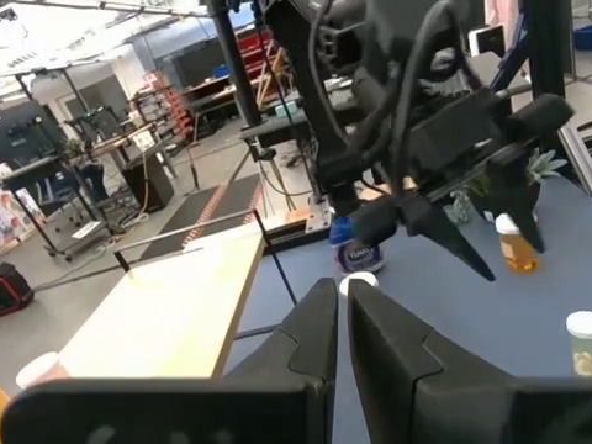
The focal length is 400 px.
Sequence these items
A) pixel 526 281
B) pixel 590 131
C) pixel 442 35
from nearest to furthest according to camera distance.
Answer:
pixel 442 35 < pixel 526 281 < pixel 590 131

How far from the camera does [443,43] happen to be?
27.1 centimetres

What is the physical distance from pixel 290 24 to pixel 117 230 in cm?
366.9

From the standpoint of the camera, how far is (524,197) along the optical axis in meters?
0.302

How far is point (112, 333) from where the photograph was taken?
0.402 m

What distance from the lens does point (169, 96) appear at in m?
4.154

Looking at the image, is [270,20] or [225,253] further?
[270,20]

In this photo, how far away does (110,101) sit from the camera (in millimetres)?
4055

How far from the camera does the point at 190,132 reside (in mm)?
4359

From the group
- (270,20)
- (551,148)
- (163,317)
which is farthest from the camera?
(551,148)

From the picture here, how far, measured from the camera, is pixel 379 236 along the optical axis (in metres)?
0.313

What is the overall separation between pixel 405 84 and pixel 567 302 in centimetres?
30.6

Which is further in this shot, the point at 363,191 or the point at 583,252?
the point at 363,191

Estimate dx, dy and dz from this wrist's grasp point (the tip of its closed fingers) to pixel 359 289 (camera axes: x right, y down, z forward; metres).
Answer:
(0.002, -0.004, -0.014)

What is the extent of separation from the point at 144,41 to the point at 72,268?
7.579ft

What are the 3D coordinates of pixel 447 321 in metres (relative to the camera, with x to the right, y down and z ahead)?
(0.174, 0.115, 0.454)

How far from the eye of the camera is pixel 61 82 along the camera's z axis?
3969 millimetres

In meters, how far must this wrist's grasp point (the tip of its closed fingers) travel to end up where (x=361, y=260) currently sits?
0.478

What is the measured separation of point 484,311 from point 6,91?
4841 millimetres

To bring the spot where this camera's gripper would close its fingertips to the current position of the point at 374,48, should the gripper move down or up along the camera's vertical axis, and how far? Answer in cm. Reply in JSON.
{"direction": "up", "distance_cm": 14.3}

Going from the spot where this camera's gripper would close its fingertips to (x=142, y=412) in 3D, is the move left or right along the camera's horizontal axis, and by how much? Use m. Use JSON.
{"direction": "left", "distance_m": 0.026}

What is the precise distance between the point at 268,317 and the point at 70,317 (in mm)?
2678

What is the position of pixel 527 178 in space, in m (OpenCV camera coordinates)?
(0.177, -0.033, 0.299)

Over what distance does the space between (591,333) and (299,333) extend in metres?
0.341

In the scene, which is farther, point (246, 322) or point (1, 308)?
point (1, 308)

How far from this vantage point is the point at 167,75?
4130mm

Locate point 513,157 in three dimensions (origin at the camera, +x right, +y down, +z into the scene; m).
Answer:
(0.163, -0.048, 0.294)
